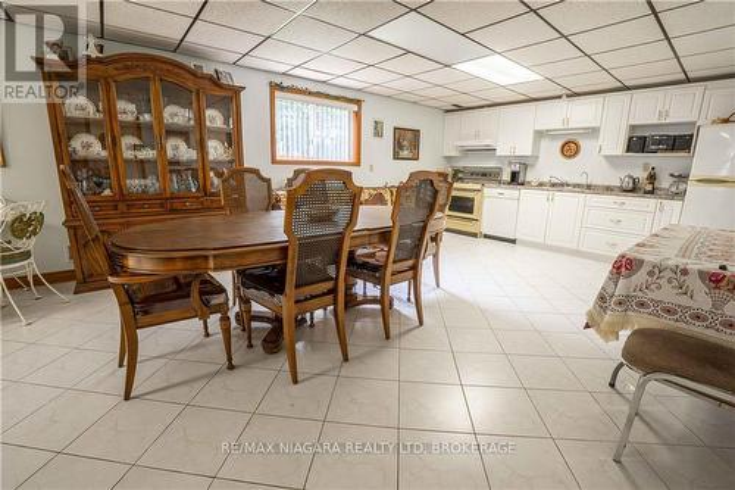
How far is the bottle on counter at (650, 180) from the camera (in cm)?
435.2
